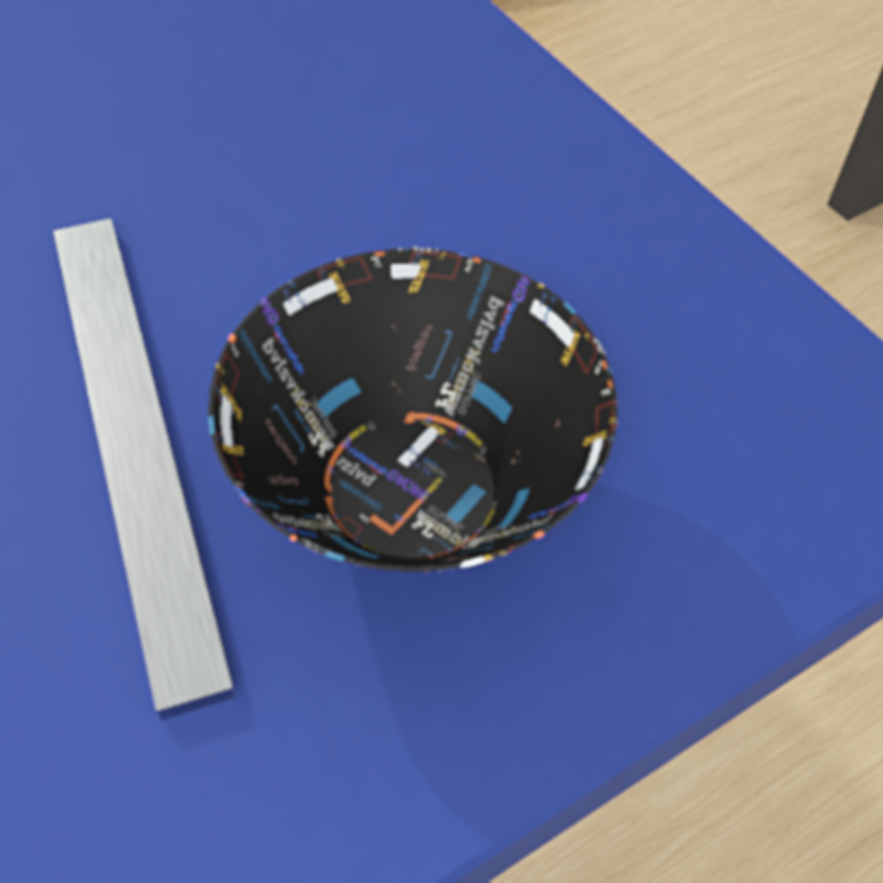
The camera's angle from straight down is 36 deg.
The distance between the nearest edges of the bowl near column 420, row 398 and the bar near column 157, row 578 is 0.03m.
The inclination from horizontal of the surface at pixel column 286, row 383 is 57 deg.
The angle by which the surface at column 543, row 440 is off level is 57 deg.
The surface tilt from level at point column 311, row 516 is 56 deg.
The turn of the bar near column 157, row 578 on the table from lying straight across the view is 70 deg.
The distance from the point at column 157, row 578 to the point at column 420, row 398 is 0.10m.
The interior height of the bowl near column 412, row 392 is 0.05m.
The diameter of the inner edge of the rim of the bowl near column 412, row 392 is 0.11m.
